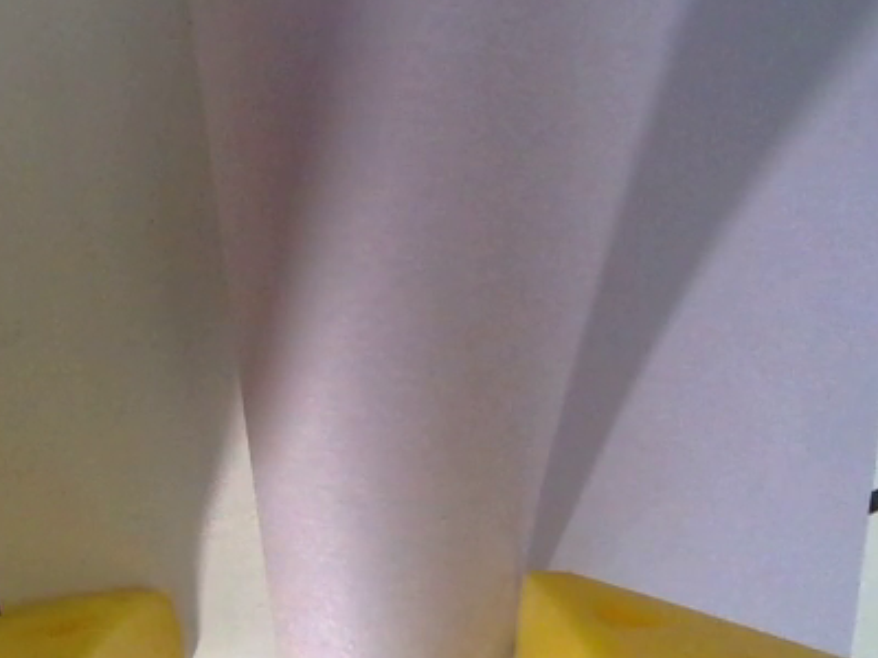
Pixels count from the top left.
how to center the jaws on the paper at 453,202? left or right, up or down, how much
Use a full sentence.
The in-plane displacement between the gripper axis and the paper at 453,202 amounts to 0.5 in to the right and 1.6 in up.
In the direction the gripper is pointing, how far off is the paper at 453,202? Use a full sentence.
For the fingertips to be even with the paper at 453,202, the arm must advance 0.5 in.
